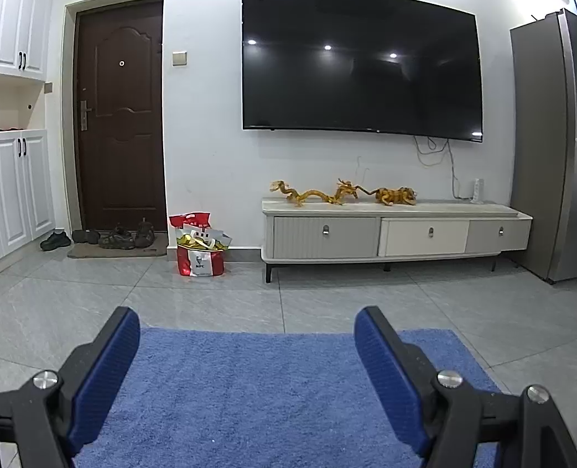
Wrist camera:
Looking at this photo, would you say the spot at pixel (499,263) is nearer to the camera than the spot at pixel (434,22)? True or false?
False.
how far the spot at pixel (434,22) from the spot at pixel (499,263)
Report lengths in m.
1.67 m.
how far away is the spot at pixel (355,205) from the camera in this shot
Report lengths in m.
1.87 m.
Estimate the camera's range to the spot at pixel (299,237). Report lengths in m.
1.78 m.
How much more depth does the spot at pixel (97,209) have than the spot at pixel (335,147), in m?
0.60 m.
